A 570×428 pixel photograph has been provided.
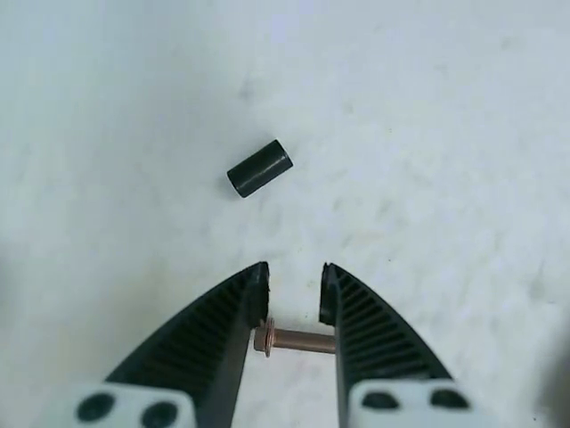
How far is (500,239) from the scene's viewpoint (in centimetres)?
22.0

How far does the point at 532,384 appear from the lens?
0.216 m

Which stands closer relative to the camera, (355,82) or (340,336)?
(340,336)

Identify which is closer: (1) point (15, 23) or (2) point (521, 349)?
(2) point (521, 349)

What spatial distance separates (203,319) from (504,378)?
7.49 inches

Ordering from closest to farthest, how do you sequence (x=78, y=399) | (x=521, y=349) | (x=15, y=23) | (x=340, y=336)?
(x=78, y=399) < (x=340, y=336) < (x=521, y=349) < (x=15, y=23)

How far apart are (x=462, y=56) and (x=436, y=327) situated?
5.89 inches

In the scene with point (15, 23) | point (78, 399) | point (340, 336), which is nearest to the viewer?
point (78, 399)

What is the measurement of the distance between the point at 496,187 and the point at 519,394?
0.111m

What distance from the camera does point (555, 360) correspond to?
21.5 cm

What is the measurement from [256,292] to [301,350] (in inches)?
4.37

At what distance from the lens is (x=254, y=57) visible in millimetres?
239

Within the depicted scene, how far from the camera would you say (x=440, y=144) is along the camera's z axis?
22.5 cm

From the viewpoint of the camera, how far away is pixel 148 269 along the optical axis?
0.242 meters

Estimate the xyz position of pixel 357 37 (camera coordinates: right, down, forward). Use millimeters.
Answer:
(44, -97, 232)

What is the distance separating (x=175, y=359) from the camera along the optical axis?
9.0 centimetres

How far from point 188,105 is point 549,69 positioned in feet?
0.664

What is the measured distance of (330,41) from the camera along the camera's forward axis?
9.19 inches

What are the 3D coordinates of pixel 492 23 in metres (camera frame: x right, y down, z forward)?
(0.116, -0.102, 0.223)

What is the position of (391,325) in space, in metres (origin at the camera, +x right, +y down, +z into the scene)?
(0.027, 0.029, 0.100)

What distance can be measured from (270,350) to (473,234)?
0.126 meters

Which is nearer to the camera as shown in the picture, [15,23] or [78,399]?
[78,399]

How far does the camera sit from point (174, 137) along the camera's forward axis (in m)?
0.243
